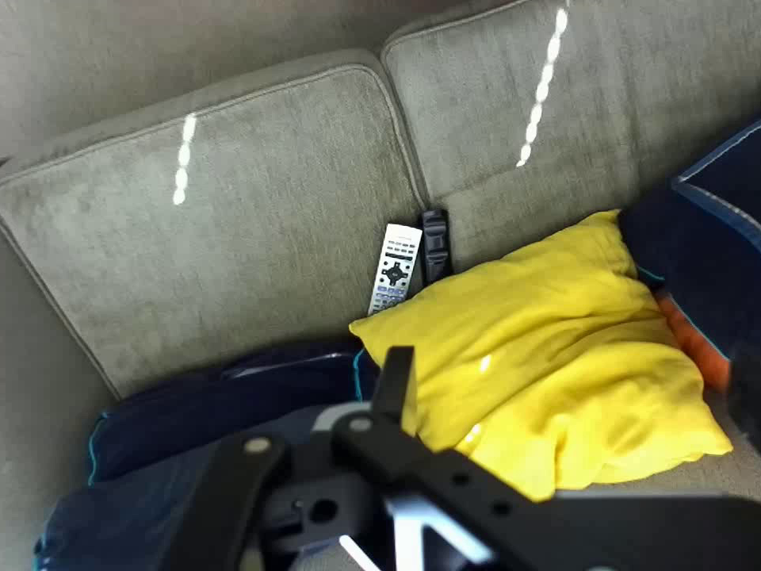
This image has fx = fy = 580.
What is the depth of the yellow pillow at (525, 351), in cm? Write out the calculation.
True size ≈ 32.3 cm
Edges: (487, 263), (584, 487)
Size in the image = √((584 − 487)² + (487 − 263)²) = 244 px
Depth = focal length × true size ÷ size in the image = 580 × 32.3 ÷ 244 = 76.8 cm
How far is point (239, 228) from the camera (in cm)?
82.1
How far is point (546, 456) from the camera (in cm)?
68.8
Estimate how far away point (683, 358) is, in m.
0.70
